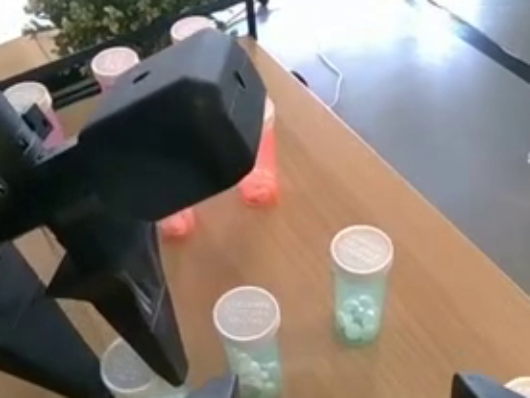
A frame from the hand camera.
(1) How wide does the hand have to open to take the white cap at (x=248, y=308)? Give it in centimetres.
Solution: 2.6
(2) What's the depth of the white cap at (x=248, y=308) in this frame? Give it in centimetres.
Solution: 25.0
